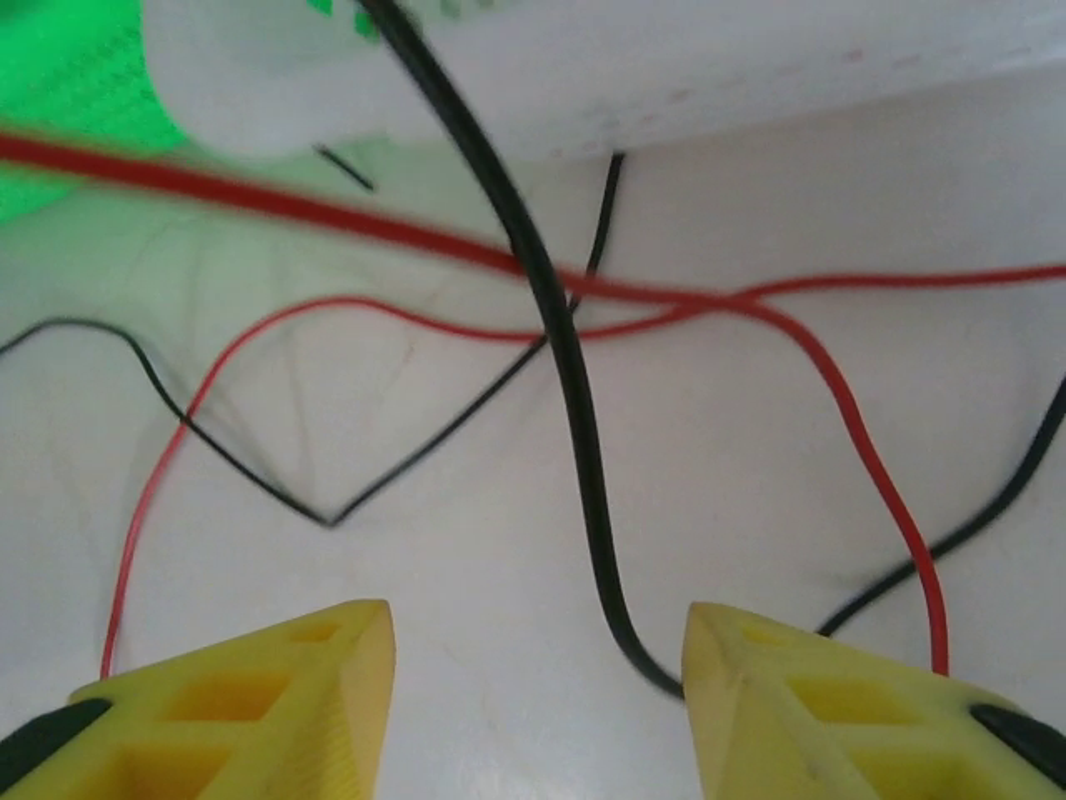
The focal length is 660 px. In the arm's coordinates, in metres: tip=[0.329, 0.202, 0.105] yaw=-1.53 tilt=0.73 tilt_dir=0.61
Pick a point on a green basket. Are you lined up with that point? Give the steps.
Green basket: pixel (72, 70)
Where the gripper would land, going straight down: (686, 565)
Offset right in the image ≈ -0.164 m
Offset up in the image ≈ 0.145 m
Image right, in the arm's axes = (cos(yaw), sin(yaw)) = (cos(-1.53), sin(-1.53)) = (0.041, -0.999)
Image up, in the arm's axes = (-sin(yaw), cos(yaw)) = (0.999, 0.041)
Move = offset right × image right + offset up × image up = -0.164 × (0.041, -0.999) + 0.145 × (0.999, 0.041) = (0.138, 0.170) m
Goal = tip + move = (0.329, 0.202) + (0.138, 0.170) = (0.467, 0.372) m
Distance to move = √(0.138² + 0.170²) = 0.219 m
Lined up (within 0.02 m)? 0.219 ≥ 0.02, so no
